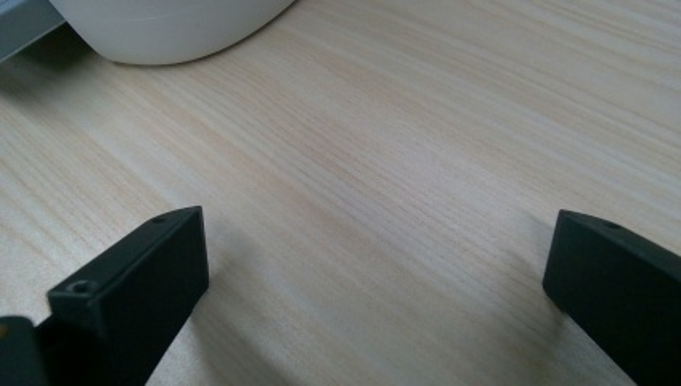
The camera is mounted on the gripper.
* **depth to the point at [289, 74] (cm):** 13.1
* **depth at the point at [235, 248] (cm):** 10.2
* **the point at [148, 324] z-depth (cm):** 6.1
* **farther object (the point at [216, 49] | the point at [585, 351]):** point at [216, 49]
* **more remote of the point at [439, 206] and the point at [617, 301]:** point at [439, 206]
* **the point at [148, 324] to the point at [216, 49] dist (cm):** 10.4
